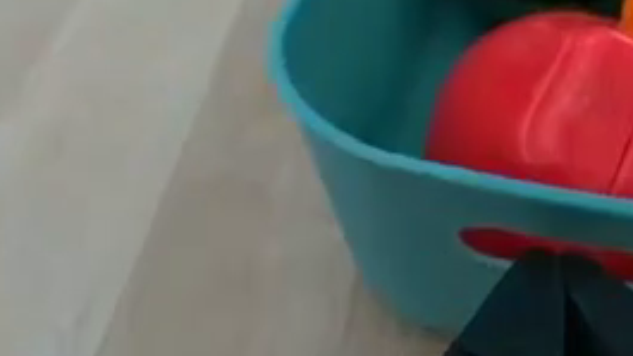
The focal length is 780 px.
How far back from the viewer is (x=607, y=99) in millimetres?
123

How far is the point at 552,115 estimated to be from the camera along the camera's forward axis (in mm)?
123

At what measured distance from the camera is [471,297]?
0.428ft

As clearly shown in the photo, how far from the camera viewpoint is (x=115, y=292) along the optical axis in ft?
0.55

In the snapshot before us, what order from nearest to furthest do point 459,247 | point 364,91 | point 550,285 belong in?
point 550,285 → point 459,247 → point 364,91

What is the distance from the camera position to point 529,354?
0.07m

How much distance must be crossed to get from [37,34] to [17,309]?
91 millimetres

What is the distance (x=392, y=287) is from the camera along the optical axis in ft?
0.47

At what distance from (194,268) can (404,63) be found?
71 mm

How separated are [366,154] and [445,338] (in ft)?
0.19

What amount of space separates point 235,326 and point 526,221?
0.238ft

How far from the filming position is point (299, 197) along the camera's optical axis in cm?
17.9

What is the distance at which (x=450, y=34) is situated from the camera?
0.679 feet

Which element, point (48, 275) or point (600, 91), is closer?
point (600, 91)

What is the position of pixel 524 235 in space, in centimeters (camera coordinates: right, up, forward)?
(3.0, -0.8, 10.9)

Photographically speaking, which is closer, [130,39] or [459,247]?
[459,247]

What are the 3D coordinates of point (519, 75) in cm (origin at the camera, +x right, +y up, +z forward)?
(3.5, 1.8, 13.0)

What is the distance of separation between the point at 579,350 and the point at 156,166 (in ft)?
0.42

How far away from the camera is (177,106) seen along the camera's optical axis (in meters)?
0.20

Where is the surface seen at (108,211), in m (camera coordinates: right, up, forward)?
(-0.043, -0.007, 0.183)

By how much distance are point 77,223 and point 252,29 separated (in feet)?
0.24

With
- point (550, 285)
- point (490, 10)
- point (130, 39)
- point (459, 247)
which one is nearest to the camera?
point (550, 285)

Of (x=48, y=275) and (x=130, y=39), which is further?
(x=130, y=39)
